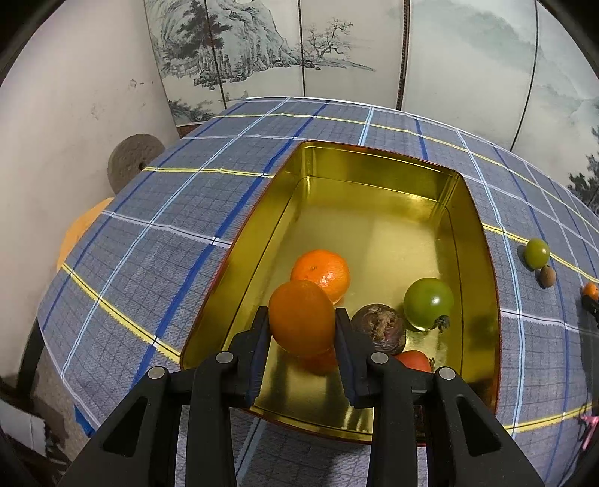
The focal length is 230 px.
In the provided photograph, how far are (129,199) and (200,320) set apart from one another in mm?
287

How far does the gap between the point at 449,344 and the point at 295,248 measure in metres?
0.15

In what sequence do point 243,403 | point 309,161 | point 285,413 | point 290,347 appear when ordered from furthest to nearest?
point 309,161, point 285,413, point 290,347, point 243,403

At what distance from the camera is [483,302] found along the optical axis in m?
0.12

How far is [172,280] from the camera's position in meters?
0.19

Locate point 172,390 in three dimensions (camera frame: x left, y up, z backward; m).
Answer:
(0.043, -0.046, -0.058)

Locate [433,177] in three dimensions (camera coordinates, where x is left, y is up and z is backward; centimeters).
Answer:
(-14.2, 8.0, -20.5)

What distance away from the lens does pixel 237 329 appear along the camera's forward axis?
0.511ft

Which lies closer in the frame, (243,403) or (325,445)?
(243,403)

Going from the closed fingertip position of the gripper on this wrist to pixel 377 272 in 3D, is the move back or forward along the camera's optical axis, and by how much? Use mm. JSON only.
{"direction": "forward", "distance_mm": 50}

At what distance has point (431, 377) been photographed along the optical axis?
6.3 centimetres

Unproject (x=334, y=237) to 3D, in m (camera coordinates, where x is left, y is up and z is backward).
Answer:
(-0.031, 0.014, -0.203)

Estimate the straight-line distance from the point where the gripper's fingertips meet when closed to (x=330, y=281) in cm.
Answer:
2.9

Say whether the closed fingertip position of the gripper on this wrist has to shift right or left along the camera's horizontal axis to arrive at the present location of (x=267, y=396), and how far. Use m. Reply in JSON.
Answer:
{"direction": "left", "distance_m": 0.020}

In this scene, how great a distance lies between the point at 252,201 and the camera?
241mm

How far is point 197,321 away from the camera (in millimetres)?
112

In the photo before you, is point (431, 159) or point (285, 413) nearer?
point (285, 413)

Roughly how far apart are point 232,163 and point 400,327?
0.28 metres

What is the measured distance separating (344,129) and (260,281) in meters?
0.31

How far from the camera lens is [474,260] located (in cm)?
14.5

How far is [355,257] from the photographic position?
0.19 m

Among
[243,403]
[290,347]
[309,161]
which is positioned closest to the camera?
[243,403]

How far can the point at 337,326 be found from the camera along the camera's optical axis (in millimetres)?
99

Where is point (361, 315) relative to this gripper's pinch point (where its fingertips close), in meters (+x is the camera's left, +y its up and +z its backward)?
(-0.040, -0.005, -0.008)

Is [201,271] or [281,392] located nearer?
[281,392]

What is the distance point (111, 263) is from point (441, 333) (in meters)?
0.34

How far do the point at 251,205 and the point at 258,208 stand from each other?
80 millimetres
